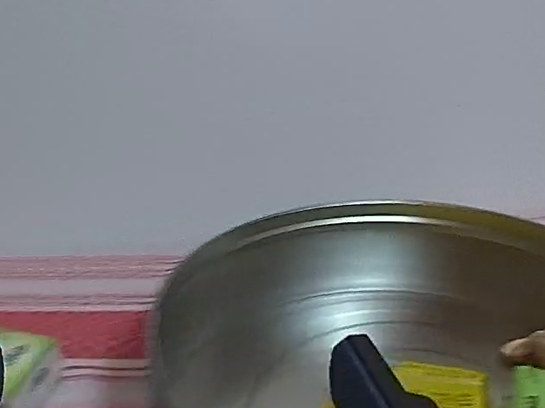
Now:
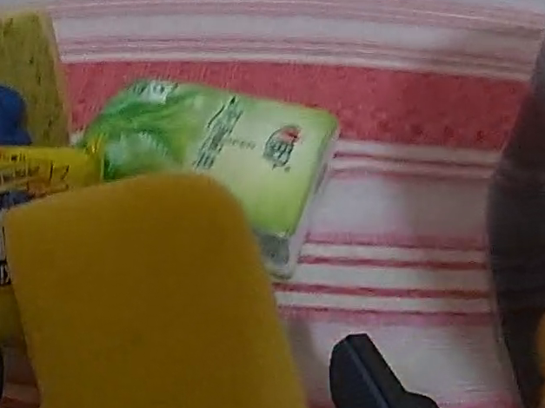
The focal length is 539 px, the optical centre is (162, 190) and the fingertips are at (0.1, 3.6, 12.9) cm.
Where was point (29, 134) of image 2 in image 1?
out of view
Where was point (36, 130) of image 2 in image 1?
out of view
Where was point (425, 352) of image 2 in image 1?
out of view
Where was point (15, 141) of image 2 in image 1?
out of view
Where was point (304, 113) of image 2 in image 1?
[39, 339]
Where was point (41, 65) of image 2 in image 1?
out of view
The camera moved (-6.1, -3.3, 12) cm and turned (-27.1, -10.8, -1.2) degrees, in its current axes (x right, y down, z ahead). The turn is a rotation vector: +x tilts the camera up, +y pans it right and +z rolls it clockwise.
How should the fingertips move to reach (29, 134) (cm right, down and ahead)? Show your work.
Same point in image 1: out of view, so can't triangulate
Depth by eye ≈ 18.2 cm
Right of the camera = (x − centre x) × depth ÷ focal length = (29 − 162) × 18.2 ÷ 539 = -4.5 cm
Down from the camera = (y − centre y) × depth ÷ focal length = (134 − 190) × 18.2 ÷ 539 = -1.9 cm
From the fingertips = (right, down, depth) − fingertips = (-4.5, -1.9, 18.2) − (0.1, 3.6, 12.9) = (-4.6, -5.5, 5.3) cm
Between the fingers? no
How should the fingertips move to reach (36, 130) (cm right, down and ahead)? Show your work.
Same point in image 1: out of view, so can't triangulate
Depth by eye ≈ 19.2 cm
Right of the camera = (x − centre x) × depth ÷ focal length = (36 − 162) × 19.2 ÷ 539 = -4.5 cm
Down from the camera = (y − centre y) × depth ÷ focal length = (130 − 190) × 19.2 ÷ 539 = -2.1 cm
From the fingertips = (right, down, depth) − fingertips = (-4.5, -2.1, 19.2) − (0.1, 3.6, 12.9) = (-4.6, -5.7, 6.3) cm
Between the fingers? no
